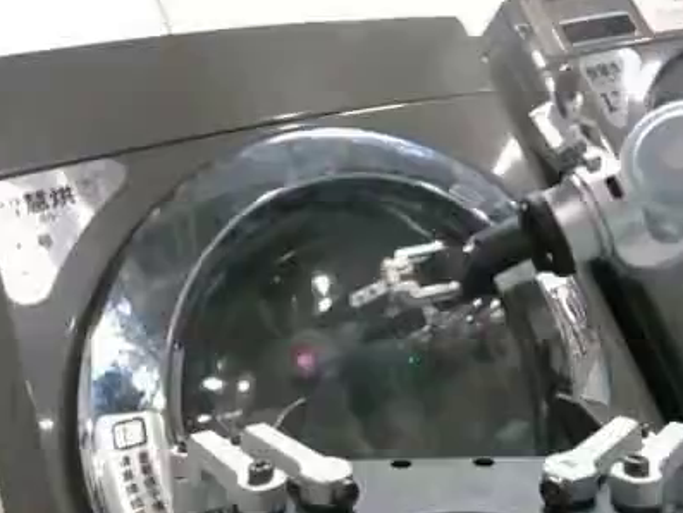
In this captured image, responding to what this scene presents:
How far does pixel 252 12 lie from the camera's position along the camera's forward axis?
1691 millimetres

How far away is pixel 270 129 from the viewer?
0.667 meters

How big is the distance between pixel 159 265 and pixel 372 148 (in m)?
0.256

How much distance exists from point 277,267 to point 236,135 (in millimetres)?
157

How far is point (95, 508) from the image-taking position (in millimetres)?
469

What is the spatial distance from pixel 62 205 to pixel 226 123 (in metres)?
0.185

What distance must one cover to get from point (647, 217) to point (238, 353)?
1.295 feet

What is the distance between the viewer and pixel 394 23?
800 mm

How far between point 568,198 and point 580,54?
1.875 ft

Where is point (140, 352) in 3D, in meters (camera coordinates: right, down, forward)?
(-0.177, 0.086, 0.527)

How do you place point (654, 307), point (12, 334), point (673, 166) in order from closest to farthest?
point (673, 166) < point (12, 334) < point (654, 307)

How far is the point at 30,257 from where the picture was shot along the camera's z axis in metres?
0.550

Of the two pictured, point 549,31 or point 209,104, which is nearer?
point 209,104

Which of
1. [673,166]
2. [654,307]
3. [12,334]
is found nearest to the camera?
[673,166]

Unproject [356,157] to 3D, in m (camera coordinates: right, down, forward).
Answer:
(0.019, -0.109, 0.633)

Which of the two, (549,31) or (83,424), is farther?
(549,31)

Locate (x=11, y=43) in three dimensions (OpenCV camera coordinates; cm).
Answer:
(-78.2, -50.6, 147.3)

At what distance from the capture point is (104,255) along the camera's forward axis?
0.561m

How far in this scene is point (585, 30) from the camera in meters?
0.881

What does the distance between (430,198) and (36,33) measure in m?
1.292

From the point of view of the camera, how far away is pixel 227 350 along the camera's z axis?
1.892ft

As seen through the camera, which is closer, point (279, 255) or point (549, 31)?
point (279, 255)

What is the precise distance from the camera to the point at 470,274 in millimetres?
407
